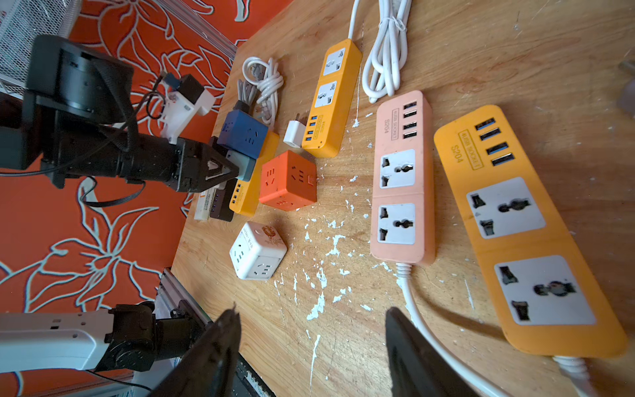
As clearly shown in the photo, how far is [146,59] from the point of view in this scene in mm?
642

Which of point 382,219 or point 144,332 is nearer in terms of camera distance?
point 382,219

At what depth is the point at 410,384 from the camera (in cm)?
7.5

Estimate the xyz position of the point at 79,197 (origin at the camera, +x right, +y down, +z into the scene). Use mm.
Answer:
(-581, 8, 556)

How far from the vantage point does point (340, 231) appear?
0.918ft

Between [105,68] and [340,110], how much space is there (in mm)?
275

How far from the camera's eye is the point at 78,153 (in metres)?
0.256

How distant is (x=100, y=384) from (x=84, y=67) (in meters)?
0.773

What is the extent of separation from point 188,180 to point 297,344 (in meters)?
0.259

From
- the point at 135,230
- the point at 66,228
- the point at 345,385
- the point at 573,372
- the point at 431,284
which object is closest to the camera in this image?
the point at 573,372

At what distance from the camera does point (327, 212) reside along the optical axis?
301mm

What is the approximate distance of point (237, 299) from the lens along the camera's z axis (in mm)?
388

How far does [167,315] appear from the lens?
0.575 meters

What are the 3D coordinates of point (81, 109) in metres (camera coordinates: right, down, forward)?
(-0.251, -0.087, 0.243)

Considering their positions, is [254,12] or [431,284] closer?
[431,284]

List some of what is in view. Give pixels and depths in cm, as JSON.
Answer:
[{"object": "pink power strip", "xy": [400, 178], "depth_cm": 21.1}, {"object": "small yellow power strip", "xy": [252, 187], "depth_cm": 40.8}, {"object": "white charger", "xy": [294, 133], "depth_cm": 36.2}, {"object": "orange cube socket", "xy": [288, 180], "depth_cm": 28.9}]

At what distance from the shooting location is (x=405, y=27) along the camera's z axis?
272 millimetres

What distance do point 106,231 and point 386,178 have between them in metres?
0.734
